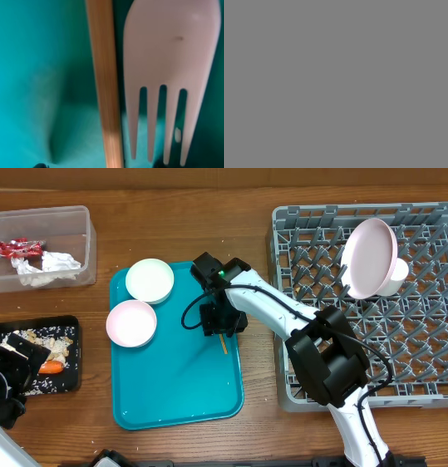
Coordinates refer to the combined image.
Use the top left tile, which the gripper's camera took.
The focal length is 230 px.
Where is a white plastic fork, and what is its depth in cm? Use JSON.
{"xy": [172, 45], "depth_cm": 6.3}
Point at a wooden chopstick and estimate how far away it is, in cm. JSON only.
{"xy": [102, 72], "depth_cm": 7.5}
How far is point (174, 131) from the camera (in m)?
0.08
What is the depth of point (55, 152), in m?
0.10
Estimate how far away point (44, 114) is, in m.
0.09
